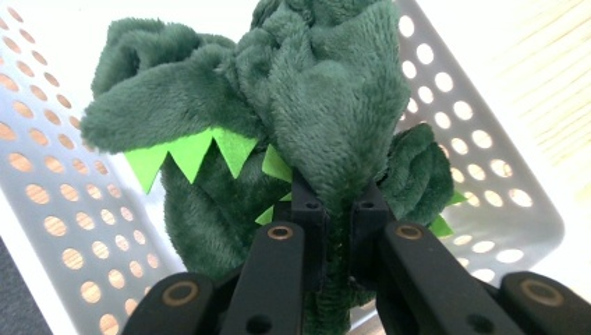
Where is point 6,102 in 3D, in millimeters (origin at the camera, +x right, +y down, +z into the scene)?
(-119, -27, 124)

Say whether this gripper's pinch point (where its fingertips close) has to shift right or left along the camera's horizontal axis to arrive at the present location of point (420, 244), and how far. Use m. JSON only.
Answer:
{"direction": "right", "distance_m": 0.018}

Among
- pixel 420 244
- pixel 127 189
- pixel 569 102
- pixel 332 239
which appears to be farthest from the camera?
pixel 569 102

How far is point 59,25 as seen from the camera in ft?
0.59

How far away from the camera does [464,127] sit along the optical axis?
0.13 meters

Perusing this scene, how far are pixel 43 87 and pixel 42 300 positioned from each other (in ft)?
0.36

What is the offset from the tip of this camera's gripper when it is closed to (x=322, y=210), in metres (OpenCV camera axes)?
(-0.002, 0.004, -0.032)

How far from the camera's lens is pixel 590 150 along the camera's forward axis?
190mm

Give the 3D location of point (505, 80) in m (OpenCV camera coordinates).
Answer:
(0.134, -0.056, 0.192)

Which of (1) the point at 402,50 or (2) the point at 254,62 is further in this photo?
(1) the point at 402,50

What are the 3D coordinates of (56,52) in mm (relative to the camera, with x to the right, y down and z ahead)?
(-141, -68, 177)

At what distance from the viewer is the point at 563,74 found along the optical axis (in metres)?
0.19

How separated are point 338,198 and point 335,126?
0.02 m

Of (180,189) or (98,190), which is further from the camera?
(98,190)

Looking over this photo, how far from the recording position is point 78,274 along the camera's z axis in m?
0.11

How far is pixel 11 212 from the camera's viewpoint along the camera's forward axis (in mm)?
100

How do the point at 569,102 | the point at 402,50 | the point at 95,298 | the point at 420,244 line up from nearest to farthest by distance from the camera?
the point at 420,244 → the point at 95,298 → the point at 402,50 → the point at 569,102

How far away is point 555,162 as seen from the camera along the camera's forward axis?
7.40 inches

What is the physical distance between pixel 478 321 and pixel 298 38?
84 millimetres

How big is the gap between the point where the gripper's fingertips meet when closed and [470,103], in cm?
6.8

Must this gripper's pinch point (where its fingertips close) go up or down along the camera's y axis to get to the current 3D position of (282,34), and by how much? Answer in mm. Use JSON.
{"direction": "up", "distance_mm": 49}

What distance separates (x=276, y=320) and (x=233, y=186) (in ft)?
0.21

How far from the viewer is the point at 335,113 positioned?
0.09 metres

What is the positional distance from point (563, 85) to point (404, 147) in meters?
0.16

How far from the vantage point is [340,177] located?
0.09m

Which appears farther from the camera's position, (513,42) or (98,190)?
(513,42)

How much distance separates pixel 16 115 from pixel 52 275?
72mm
